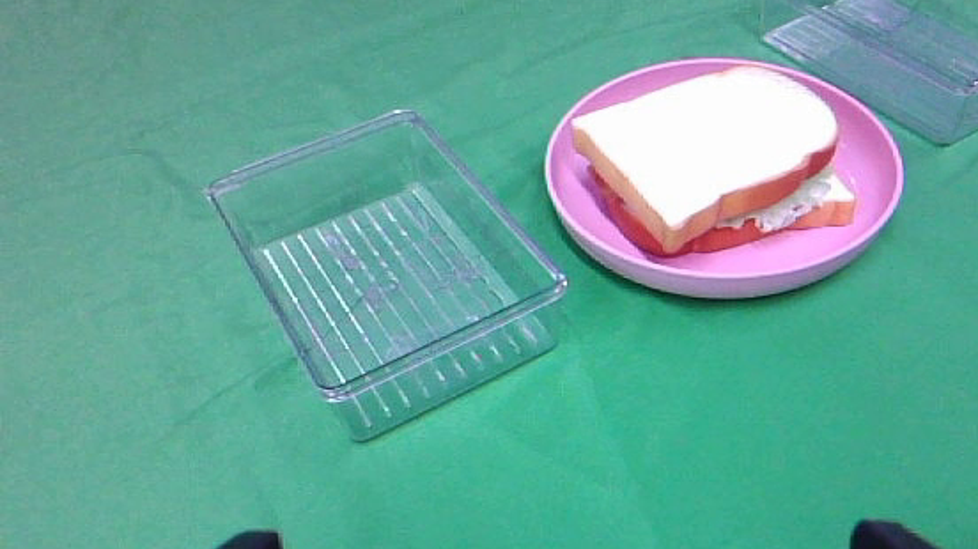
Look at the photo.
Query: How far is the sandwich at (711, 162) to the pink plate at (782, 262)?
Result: 7.0 cm
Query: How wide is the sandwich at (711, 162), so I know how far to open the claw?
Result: 14.0 cm
